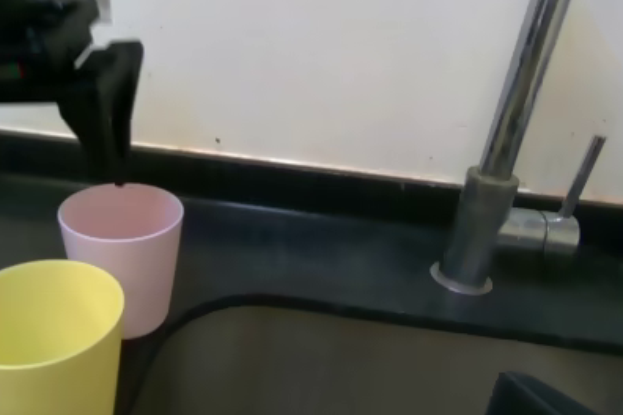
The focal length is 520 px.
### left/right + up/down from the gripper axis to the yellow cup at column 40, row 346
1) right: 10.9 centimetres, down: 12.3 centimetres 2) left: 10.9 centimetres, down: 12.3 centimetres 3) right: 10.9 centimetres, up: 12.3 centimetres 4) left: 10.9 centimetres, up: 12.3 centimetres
2

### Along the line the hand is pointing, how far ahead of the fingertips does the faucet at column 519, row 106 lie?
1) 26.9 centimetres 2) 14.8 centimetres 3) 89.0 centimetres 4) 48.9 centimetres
1

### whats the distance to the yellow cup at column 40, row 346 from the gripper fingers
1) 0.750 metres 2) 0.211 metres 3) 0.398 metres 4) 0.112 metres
2

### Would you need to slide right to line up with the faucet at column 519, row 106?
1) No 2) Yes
2

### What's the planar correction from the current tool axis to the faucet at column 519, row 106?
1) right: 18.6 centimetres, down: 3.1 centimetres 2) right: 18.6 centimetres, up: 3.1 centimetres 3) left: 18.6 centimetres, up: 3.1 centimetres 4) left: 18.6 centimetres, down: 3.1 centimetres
1

